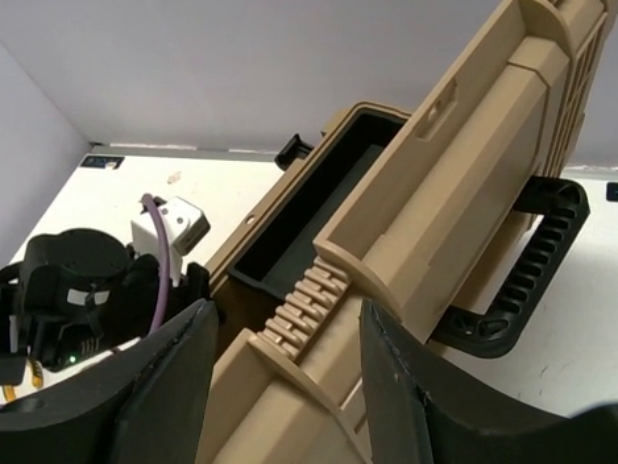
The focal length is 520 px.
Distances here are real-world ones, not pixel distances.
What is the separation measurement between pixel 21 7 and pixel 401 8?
649 millimetres

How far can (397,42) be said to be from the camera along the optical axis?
692 millimetres

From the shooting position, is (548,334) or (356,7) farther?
(356,7)

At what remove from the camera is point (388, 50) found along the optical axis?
706mm

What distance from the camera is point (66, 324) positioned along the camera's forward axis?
38.7 cm

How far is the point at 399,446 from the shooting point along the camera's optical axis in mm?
87

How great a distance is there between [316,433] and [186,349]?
0.139 m

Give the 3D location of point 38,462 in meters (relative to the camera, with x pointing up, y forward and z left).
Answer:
(-0.023, 0.051, 0.027)

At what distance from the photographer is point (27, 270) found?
375 mm

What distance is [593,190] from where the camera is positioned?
0.700 meters

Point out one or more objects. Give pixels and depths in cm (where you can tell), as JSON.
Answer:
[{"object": "black carry handle", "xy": [527, 272]}, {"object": "toolbox", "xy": [323, 417], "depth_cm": 23.1}]

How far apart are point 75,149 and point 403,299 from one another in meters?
1.080

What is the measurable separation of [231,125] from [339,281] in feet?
2.481

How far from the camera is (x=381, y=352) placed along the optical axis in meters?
0.110

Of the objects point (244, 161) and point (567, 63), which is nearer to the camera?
point (567, 63)

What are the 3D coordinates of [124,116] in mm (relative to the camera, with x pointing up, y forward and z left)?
(230, 1040, 369)

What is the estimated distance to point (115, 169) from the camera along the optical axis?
1058mm

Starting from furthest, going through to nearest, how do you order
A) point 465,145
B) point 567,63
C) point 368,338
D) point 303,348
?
point 567,63
point 465,145
point 303,348
point 368,338
